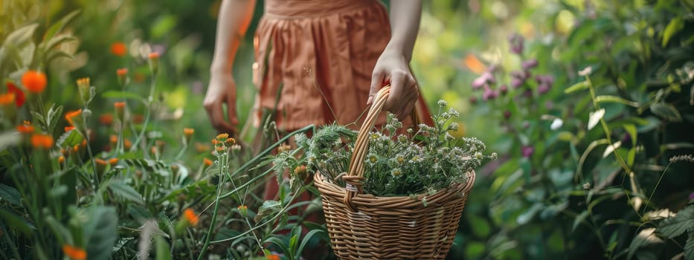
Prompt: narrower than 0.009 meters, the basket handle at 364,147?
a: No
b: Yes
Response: a: No

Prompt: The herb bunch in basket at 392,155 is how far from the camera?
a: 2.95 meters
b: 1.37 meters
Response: b: 1.37 meters

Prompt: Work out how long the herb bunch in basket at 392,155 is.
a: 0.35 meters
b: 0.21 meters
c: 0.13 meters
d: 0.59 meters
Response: a: 0.35 meters

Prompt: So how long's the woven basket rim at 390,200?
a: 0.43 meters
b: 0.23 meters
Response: b: 0.23 meters

